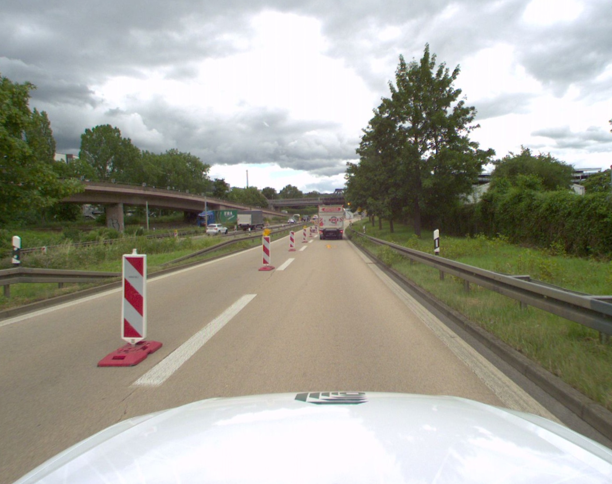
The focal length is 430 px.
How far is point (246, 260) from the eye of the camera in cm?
2089

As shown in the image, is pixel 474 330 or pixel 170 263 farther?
pixel 170 263

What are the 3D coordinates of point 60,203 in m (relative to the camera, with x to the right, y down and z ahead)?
(-8.00, -1.27, 14.47)

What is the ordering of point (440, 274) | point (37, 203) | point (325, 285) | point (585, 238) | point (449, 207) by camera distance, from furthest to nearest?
1. point (449, 207)
2. point (585, 238)
3. point (37, 203)
4. point (325, 285)
5. point (440, 274)

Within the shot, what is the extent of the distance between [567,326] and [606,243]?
443 inches

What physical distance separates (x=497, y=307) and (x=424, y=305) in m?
1.83

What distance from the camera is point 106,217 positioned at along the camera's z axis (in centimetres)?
7456

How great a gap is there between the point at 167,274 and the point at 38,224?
66032 mm

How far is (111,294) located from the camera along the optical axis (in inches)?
430

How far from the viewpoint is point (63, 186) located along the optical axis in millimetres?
14483

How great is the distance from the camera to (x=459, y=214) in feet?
106

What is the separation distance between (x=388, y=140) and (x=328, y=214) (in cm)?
1284

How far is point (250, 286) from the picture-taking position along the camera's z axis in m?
11.9

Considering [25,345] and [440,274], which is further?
[440,274]

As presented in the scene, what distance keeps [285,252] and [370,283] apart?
14381 mm

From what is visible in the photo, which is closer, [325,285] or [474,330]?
[474,330]

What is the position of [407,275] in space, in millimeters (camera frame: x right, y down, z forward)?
(2883, 941, 11987)

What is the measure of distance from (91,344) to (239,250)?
2201cm

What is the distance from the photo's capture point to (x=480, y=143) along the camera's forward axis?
2877 cm

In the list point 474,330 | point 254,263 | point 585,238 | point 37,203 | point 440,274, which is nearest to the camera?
point 474,330

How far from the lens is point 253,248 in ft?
103

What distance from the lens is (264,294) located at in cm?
1036

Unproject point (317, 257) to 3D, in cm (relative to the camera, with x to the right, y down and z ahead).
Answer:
(68, 78, 2198)
